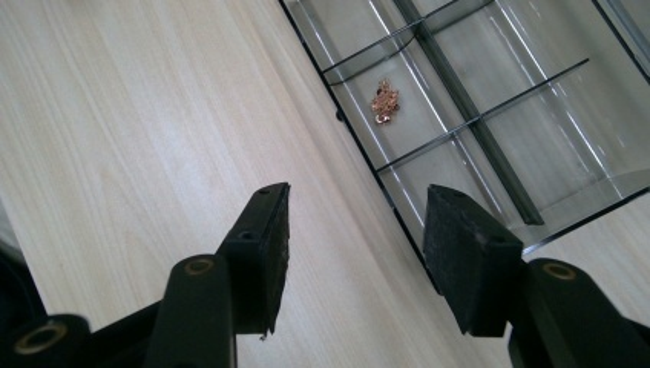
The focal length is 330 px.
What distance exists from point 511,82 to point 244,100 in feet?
0.51

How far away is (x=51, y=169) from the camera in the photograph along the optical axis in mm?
213

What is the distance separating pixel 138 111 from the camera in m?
0.21

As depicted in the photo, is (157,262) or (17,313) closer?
(157,262)

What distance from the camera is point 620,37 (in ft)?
0.47

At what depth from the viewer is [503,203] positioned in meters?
0.18

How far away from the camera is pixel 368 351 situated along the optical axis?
18.6 cm

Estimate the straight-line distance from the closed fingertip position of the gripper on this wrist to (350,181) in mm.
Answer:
82

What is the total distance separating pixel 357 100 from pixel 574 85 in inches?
4.72

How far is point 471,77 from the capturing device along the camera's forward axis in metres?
0.19

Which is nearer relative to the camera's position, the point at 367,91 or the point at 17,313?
the point at 367,91

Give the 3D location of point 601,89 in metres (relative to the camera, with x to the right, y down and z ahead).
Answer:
(0.153, -0.052, 0.182)

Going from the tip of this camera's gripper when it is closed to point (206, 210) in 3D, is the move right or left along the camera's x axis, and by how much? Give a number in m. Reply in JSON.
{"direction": "left", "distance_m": 0.080}

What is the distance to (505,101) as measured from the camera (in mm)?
181

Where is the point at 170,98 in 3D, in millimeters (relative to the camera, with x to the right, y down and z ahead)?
(-97, -54, 209)

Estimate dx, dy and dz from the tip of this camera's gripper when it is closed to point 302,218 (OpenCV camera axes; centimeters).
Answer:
(-2.1, 1.4, 8.2)

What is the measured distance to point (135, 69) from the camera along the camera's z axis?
0.21 metres

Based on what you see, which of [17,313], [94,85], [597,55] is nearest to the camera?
[597,55]

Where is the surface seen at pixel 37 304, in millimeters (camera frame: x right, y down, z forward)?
(-254, 107, 294)

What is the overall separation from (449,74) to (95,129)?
8.65 inches

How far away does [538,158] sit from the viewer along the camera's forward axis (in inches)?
7.21

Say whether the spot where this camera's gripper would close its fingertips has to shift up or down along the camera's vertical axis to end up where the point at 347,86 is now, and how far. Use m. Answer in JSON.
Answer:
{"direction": "up", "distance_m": 0.064}

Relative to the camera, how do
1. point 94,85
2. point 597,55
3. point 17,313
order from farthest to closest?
1. point 17,313
2. point 94,85
3. point 597,55

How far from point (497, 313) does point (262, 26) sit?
7.84 inches

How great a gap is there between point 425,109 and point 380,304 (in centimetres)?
11.4

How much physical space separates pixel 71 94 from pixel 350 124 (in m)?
0.18
